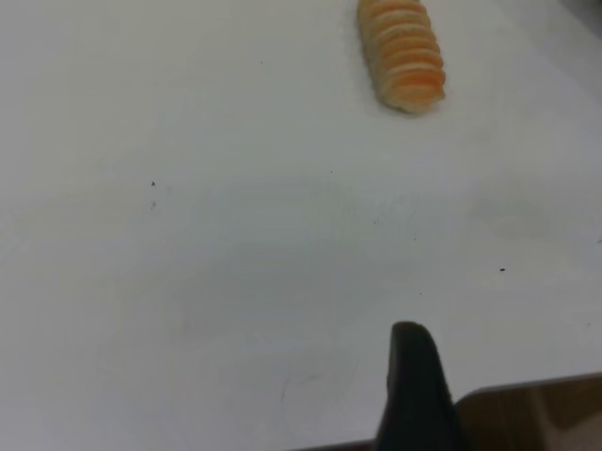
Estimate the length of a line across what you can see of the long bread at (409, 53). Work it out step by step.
Actual span ≈ 7.1 cm
Endpoints: (365, 62), (440, 47)
Apparent span = √((440 − 365)² + (62 − 47)²) = 76 px
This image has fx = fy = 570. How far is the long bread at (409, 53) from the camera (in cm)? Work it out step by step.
Depth = focal length × actual span ÷ apparent span = 570 × 7.1 ÷ 76 = 53.2 cm
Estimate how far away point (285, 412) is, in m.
0.409
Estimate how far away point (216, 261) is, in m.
0.461
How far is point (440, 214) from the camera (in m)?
0.482
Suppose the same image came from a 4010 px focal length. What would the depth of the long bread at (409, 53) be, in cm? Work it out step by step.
Depth = focal length × actual span ÷ apparent span = 4010 × 7.1 ÷ 76 = 374.6 cm
